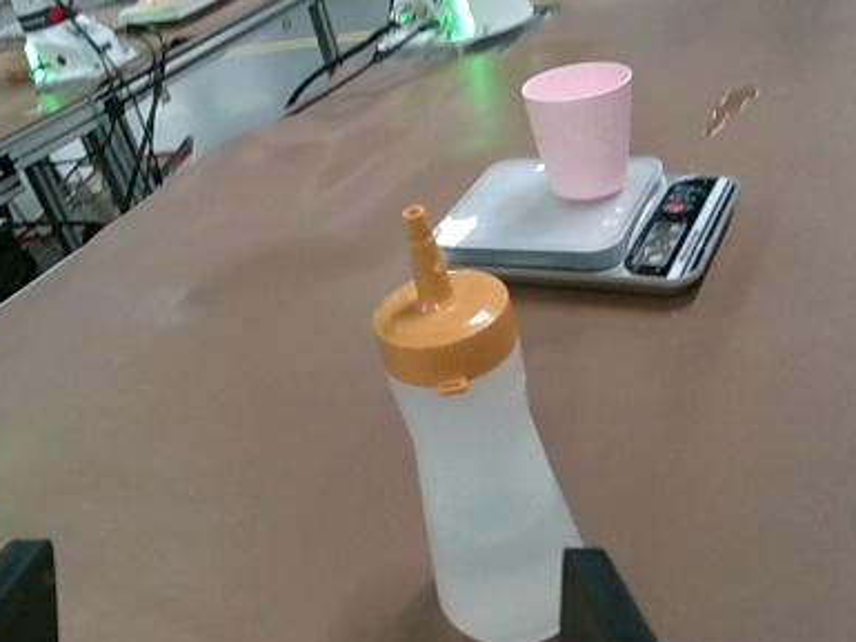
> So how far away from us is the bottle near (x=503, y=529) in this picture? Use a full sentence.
The bottle near (x=503, y=529) sits 13.7 in from the camera.
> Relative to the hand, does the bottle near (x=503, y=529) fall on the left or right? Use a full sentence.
The lateral correction needed for the bottle near (x=503, y=529) is to the right.
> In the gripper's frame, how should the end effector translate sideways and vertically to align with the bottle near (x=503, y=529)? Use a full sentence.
In the gripper frame, pointing the fingers straight at the bottle near (x=503, y=529) calls for a shift of 2.6 in right and 2.9 in down.
